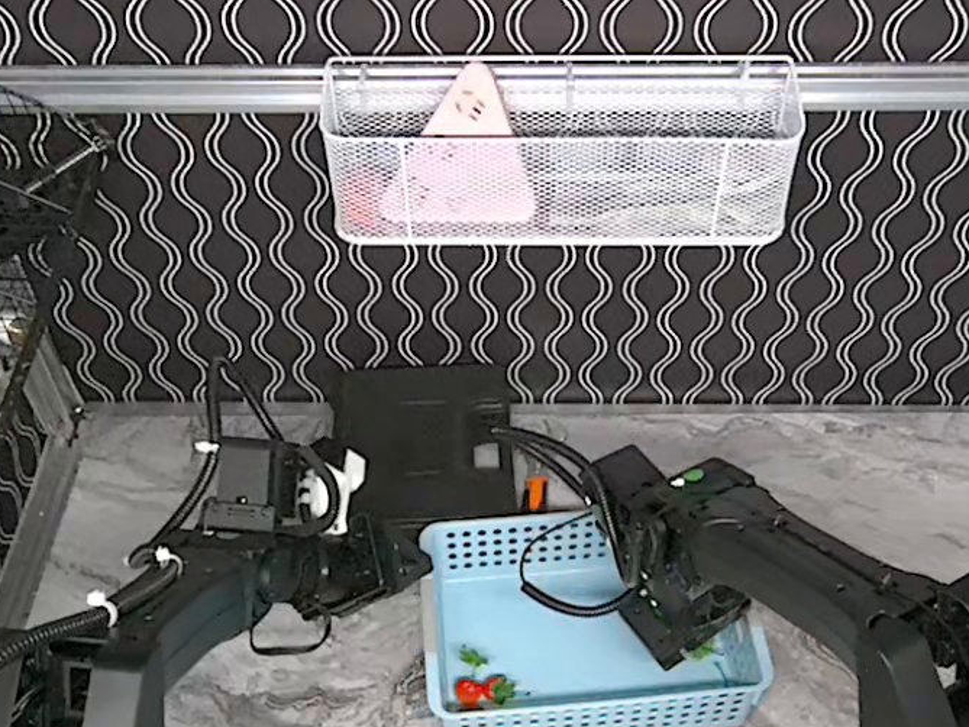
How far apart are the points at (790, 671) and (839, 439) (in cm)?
31.9
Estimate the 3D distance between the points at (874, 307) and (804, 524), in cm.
54.3
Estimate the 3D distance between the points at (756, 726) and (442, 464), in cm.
39.8
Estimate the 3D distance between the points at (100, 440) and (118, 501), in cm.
9.8
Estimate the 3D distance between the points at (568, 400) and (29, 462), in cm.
62.1
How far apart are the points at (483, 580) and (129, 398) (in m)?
0.509
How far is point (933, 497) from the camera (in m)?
1.156
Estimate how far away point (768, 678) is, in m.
0.916
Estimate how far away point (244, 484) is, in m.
0.796
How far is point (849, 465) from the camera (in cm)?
117.9
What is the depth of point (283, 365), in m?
1.228
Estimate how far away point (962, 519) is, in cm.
113.7
